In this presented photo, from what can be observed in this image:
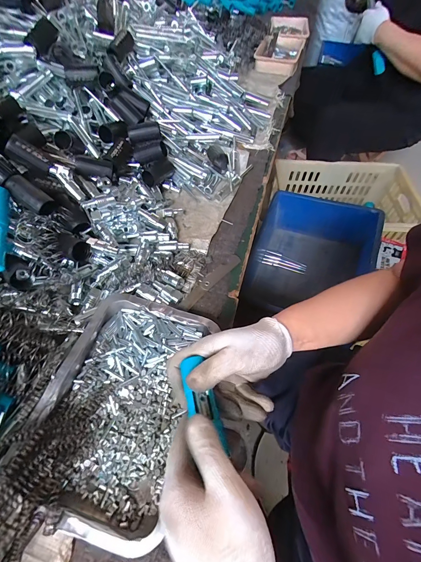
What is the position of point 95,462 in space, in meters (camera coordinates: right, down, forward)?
(-0.130, 0.205, 0.311)

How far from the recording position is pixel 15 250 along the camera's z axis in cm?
38.7

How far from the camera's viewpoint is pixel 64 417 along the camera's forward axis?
0.325m

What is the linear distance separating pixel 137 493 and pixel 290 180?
115.6cm

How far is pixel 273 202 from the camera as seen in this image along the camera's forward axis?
834 mm

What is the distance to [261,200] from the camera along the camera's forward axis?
1.838 feet

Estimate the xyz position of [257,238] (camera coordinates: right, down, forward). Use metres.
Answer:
(0.151, -0.138, 0.884)

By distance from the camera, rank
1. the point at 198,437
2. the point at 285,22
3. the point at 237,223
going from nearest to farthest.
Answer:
1. the point at 198,437
2. the point at 237,223
3. the point at 285,22

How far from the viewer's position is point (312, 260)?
789 mm

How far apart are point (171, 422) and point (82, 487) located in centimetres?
11.1

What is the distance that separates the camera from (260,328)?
29.7 centimetres

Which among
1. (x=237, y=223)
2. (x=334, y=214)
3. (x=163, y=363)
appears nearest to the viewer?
(x=163, y=363)

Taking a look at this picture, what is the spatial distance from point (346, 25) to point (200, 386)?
202.7 cm

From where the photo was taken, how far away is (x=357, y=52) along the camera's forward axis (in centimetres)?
135.0

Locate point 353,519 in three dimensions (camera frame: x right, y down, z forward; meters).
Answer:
(0.125, 0.208, 0.239)

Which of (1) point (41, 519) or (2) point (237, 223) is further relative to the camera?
(2) point (237, 223)

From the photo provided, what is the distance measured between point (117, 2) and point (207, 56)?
24.4cm

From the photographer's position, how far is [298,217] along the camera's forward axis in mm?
843

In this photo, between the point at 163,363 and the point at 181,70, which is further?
the point at 181,70

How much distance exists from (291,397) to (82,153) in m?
0.597

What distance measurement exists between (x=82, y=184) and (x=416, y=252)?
0.515 m

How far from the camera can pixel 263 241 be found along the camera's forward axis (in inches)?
34.87

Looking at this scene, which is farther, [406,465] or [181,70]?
[181,70]
